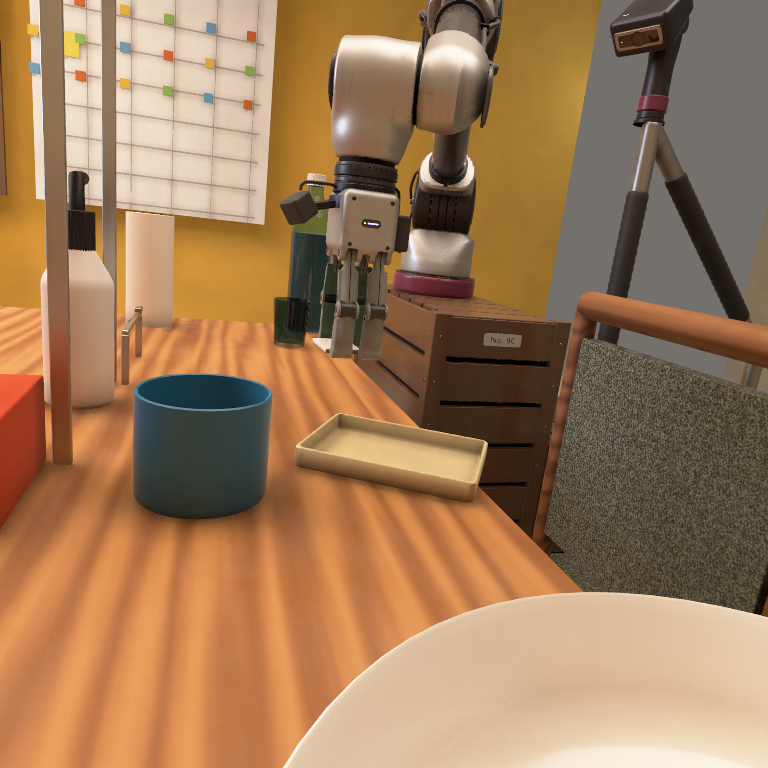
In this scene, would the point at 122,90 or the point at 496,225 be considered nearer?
the point at 122,90

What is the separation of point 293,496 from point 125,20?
358.2cm

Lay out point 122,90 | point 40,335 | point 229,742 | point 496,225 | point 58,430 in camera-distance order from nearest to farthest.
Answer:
point 229,742 < point 58,430 < point 40,335 < point 122,90 < point 496,225

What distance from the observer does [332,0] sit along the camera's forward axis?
3.553m

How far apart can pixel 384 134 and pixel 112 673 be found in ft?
1.547

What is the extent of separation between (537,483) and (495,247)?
343.5cm

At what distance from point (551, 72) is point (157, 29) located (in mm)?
2560

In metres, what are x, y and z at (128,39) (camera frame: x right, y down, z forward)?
(-1.386, -1.869, 3.166)

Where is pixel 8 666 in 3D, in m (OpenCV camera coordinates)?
(-0.190, 0.143, 0.295)

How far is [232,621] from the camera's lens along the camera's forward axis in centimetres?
34.7

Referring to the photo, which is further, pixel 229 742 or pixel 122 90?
pixel 122 90

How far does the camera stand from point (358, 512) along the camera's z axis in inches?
19.66

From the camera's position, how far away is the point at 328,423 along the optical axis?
655 millimetres

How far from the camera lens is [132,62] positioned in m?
3.200

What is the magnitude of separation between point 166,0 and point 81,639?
3752 mm

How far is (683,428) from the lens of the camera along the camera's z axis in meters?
0.719

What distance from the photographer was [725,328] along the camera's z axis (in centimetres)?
66.4

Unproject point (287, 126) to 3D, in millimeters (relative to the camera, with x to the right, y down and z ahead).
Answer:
(-607, -1619, 3671)

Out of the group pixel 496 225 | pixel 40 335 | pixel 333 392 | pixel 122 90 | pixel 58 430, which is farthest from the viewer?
pixel 496 225

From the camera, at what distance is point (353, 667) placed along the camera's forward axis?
1.054 feet

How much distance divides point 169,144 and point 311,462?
10.990ft

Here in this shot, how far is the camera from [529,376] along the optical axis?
3.407ft

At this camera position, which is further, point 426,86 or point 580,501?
point 580,501
